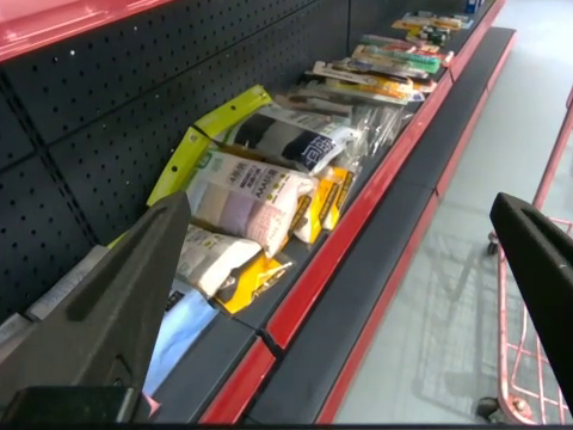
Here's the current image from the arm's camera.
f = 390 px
**Give the depth of the point at x=315, y=122 relative to the camera.**
64.7 cm

**Depth estimate for the point at x=302, y=124, please.**
63.4 cm

**Find the real distance, not the image one, between the point at x=288, y=196 and the point at x=302, y=124.**
14.4 cm

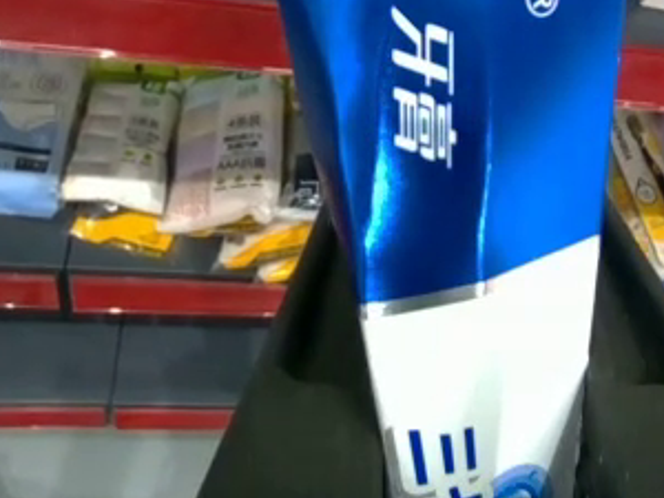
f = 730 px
**Give the depth of the point at x=60, y=346 relative to the camera.**
111.8 cm

**Depth estimate for the point at x=105, y=426, please.**
112.0 cm

**Find the real distance, not the image one, between the point at x=60, y=346 and the point at x=105, y=426.**
13.4 cm

